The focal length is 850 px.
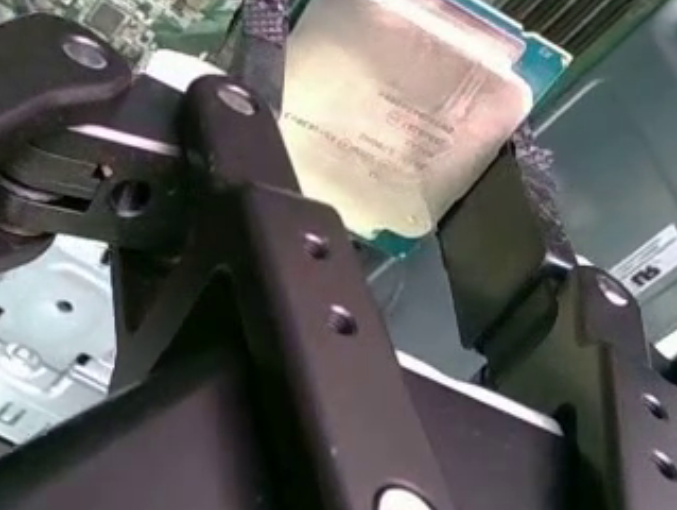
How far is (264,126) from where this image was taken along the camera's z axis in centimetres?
10.7

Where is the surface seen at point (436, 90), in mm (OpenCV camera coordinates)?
(16, -28, 140)

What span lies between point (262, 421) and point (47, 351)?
0.280m

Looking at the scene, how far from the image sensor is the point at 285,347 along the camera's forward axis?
7.3 centimetres

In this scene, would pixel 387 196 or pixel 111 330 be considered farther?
pixel 111 330

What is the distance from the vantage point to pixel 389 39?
13.4cm

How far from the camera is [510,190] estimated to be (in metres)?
0.143

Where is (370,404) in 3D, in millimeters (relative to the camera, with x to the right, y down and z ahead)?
(3, 12, 72)

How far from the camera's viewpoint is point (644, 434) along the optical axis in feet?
0.296

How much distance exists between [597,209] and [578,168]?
0.027 metres

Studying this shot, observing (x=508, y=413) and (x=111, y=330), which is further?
(x=111, y=330)

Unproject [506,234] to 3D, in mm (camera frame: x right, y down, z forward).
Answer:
(27, -3, 139)

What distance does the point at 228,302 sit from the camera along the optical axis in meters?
0.088

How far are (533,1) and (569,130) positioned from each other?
53mm

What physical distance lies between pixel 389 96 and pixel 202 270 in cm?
6.2

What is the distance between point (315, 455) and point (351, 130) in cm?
8.8

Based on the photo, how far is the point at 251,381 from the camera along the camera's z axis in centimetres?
7.7

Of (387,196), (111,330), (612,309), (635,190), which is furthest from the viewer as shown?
(111,330)

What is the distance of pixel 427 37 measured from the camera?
134mm

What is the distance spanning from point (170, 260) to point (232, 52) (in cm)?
4.1

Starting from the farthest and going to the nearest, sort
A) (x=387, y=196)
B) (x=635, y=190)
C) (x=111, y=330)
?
(x=111, y=330) → (x=635, y=190) → (x=387, y=196)

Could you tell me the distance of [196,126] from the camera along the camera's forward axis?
0.334 feet
